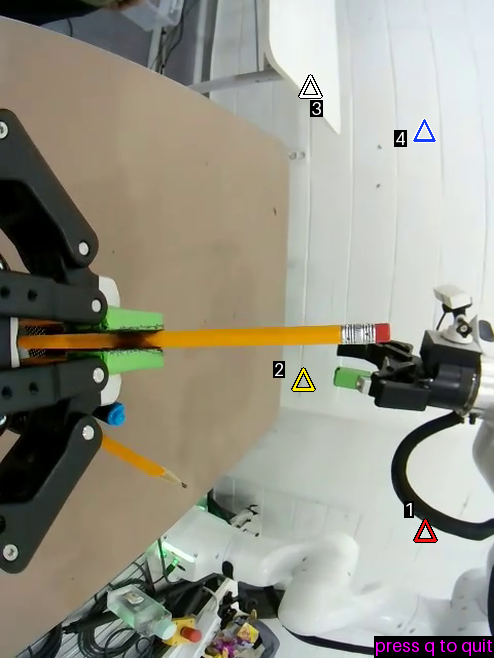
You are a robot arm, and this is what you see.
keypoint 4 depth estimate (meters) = 1.31
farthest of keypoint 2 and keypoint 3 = keypoint 2
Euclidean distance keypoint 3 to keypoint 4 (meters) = 0.83
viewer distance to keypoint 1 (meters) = 1.65
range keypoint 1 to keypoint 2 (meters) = 1.13
